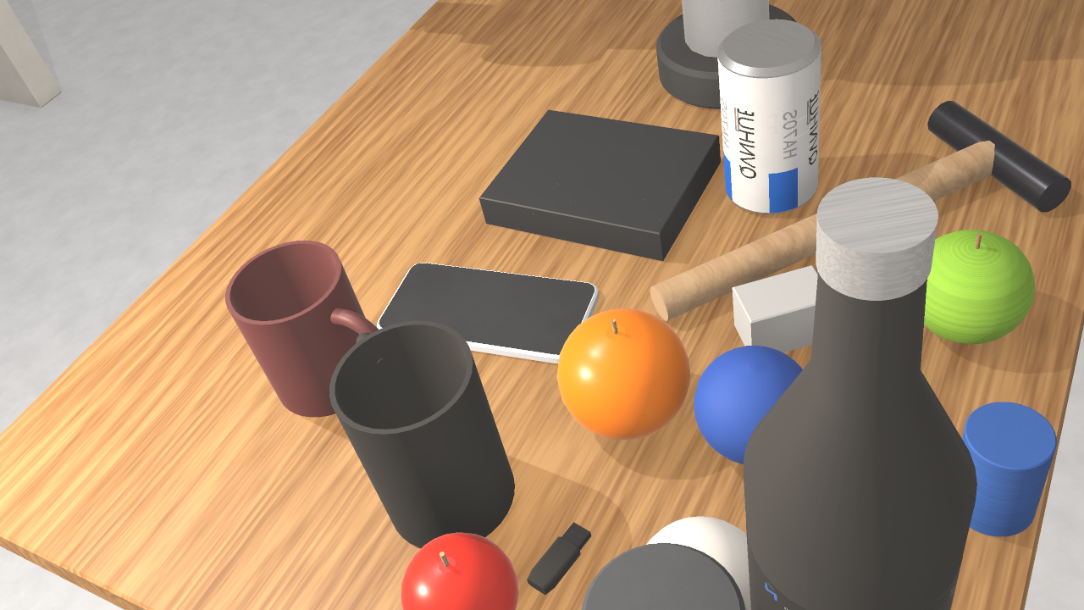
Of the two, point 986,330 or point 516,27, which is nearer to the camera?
point 986,330

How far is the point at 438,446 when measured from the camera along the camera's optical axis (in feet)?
1.642

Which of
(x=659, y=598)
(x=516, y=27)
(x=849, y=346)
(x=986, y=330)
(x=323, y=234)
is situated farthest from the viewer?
(x=516, y=27)

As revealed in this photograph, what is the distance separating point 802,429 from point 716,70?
532 mm

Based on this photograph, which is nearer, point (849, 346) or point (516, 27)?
point (849, 346)

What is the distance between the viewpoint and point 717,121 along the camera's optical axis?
799mm

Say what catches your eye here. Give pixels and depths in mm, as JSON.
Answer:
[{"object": "cylinder", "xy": [1008, 465], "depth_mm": 470}, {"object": "mug", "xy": [434, 453], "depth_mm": 502}]

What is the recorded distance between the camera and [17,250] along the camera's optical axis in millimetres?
2386

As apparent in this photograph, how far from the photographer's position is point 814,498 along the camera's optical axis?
31.1 cm

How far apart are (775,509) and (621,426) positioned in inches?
9.24

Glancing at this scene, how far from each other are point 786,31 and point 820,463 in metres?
0.420

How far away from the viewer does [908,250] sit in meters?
0.248

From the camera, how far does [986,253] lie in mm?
563

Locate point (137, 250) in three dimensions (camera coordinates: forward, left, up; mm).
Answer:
(2300, 937, 127)

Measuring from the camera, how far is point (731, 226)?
0.710 meters

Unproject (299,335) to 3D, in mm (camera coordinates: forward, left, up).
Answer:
(599, 146, -19)

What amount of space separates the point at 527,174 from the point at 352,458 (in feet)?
0.844

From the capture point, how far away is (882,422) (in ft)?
0.961
